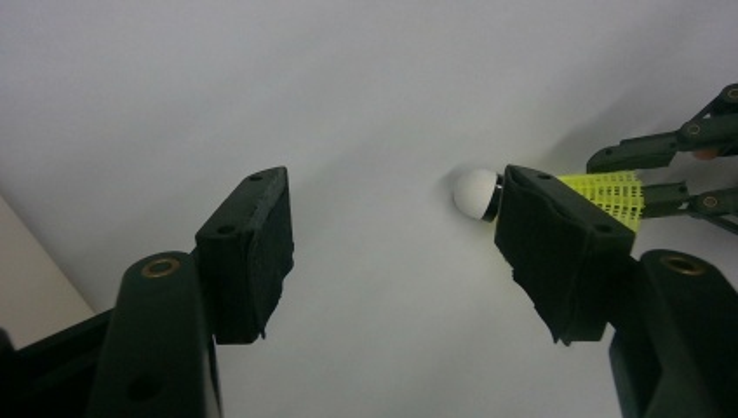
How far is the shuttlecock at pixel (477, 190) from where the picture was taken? 19.6 cm
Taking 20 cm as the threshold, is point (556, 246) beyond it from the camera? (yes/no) no
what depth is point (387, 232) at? 20.7 cm
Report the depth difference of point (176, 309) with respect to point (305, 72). -14.9 cm
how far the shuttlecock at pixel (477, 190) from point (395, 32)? 10.8 cm
